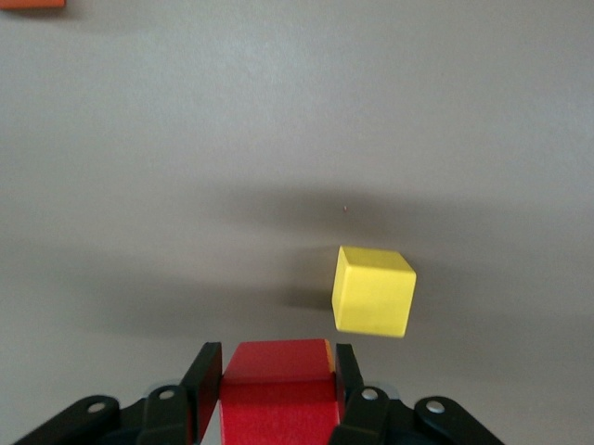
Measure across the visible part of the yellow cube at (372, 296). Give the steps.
Physical span: about 6.6 cm
Endpoints: (368, 334), (378, 249)
Span in the image = sqrt((378 - 368)^2 + (334 - 249)^2) = 86 px
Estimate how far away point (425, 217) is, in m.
0.287
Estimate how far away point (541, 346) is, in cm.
31.8
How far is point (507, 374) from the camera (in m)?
0.324
